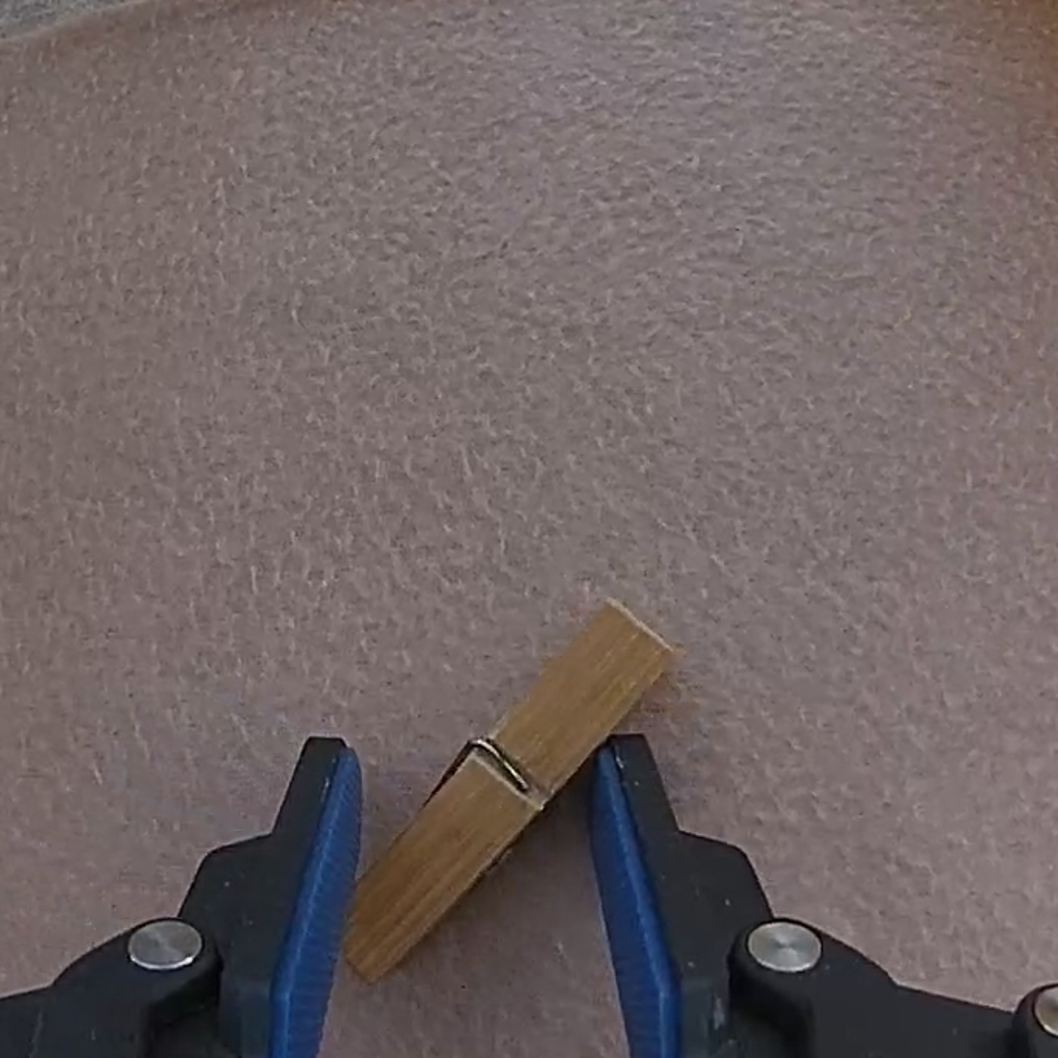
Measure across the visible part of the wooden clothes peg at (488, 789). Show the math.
Real size ≈ 1.3 cm
Opposite edges: (455, 758), (529, 826)
Size in pixels = √((529 − 455)² + (826 − 758)²) = 100 px
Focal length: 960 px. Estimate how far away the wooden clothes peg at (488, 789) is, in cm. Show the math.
Distance from the camera = focal length × real size ÷ size in pixels = 960 × 1.3 ÷ 100 = 12.5 cm
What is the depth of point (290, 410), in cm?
14.4
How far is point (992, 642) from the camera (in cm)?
12.3
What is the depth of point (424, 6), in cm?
16.0
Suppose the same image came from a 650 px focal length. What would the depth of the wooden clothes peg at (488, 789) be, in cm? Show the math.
Distance from the camera = focal length × real size ÷ size in pixels = 650 × 1.3 ÷ 100 = 8.4 cm
